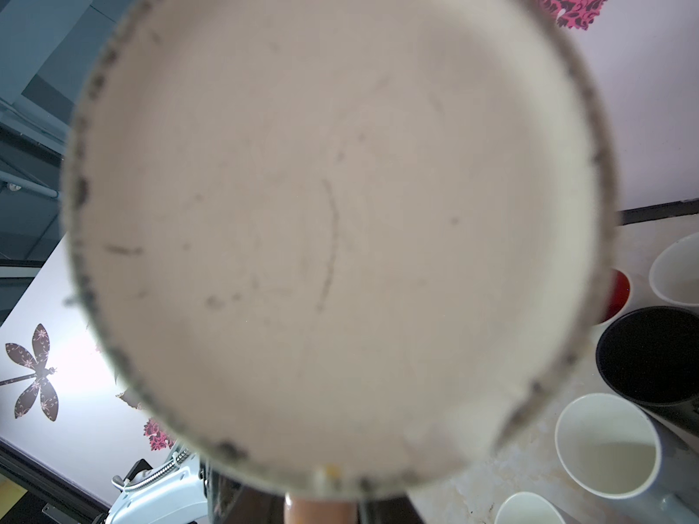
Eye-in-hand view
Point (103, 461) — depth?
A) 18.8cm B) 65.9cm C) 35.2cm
B
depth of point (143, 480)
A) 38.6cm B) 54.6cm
A
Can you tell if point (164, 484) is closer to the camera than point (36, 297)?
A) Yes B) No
A
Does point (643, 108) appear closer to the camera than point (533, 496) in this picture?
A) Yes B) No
B
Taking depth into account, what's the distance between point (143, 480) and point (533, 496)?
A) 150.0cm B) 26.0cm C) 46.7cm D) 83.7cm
C
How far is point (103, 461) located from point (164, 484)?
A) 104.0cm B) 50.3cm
B
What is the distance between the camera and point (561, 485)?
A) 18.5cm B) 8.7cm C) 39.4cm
C
